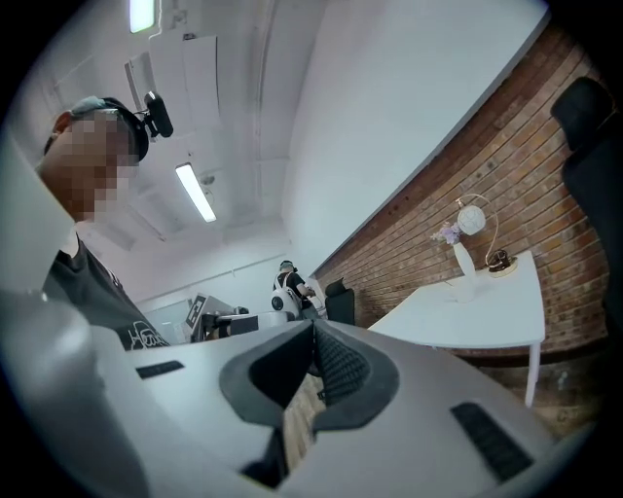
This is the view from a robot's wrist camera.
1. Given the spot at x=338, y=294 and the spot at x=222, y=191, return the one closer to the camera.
The spot at x=338, y=294.
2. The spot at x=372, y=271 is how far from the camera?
150cm.
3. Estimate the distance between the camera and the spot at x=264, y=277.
316cm.
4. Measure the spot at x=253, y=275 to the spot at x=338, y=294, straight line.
218cm.
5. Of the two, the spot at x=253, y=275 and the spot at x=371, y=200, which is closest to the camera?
The spot at x=371, y=200.
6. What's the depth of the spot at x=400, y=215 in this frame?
101cm.
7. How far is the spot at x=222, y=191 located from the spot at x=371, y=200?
255cm.
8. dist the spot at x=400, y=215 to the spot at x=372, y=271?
70cm.
